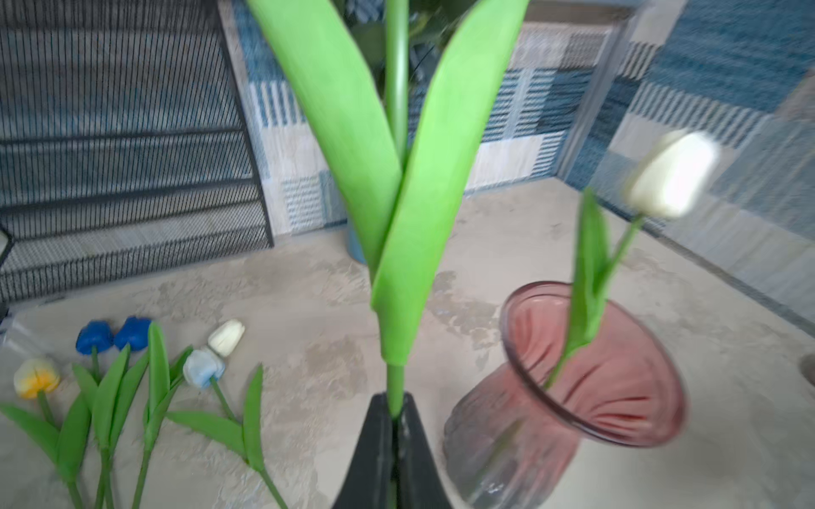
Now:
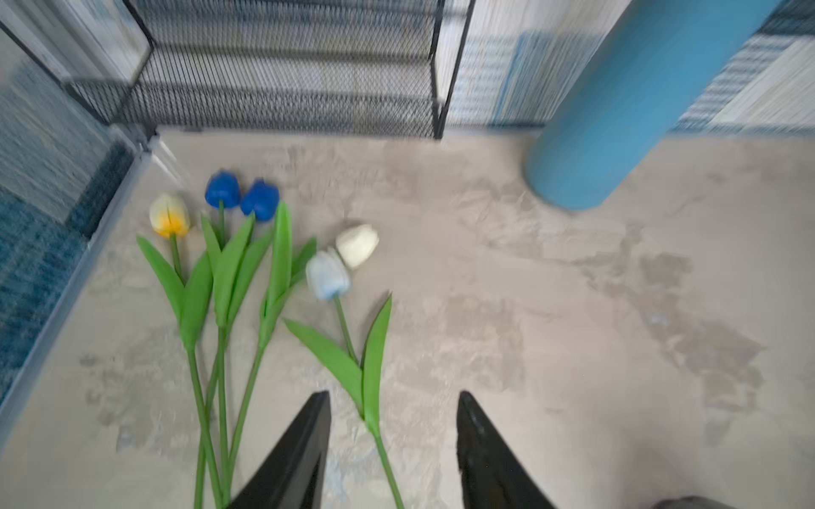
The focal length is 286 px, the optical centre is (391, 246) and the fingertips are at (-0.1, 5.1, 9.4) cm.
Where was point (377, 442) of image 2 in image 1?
[263, 475]
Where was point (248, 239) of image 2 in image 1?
[125, 367]
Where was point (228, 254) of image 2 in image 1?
[105, 387]
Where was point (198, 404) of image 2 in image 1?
out of view
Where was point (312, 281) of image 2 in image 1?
[189, 375]
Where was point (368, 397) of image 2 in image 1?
[249, 444]
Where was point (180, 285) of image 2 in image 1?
[54, 432]
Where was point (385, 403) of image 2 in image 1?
[267, 445]
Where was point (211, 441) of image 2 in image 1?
out of view
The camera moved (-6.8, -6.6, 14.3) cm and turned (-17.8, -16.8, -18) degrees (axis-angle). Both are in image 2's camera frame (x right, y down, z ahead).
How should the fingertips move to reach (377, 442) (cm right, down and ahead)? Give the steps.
In image 1: (263, 475)
Lens distortion: small
With the camera's turn undone = (263, 475) rotated by (17.8, 16.8, 18) degrees = (328, 317)
Shift in y = 317 - 442 = -125 px
Pixels from centre = 317 - 246 = 71 px
Depth = (focal length * move down - pixels from centre * move ahead) / shift = (286 * (-6.6) - 71 * 14.3) / (-125) = (-1887.6 - 1015.3) / (-125) = -2902.9 / (-125) = 23.2 cm
Right of the camera ≈ -1.1 cm
Down from the camera ≈ 15.0 cm
From the fingertips = (right, down, depth) - fingertips = (-1.1, 15.0, 23.2) - (-0.1, 5.1, 9.4) = (-1.0, 9.9, 13.8) cm
Would the fingertips close on that exact spot? no
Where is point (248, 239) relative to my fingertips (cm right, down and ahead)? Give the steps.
In image 1: (125, 367)
Lens distortion: small, but non-square pixels can throw off triangulation
Estimated depth ≈ 29.0 cm
Right of the camera = (x - centre x) * depth / focal length = (248 - 391) * 29.0 / 286 = -14.5 cm
Down from the camera = (y - centre y) * depth / focal length = (239 - 246) * 29.0 / 286 = -0.7 cm
From the fingertips = (right, down, depth) - fingertips = (-14.5, -0.7, 29.0) - (-0.1, 5.1, 9.4) = (-14.4, -5.8, 19.6) cm
Would the fingertips close on that exact spot? no
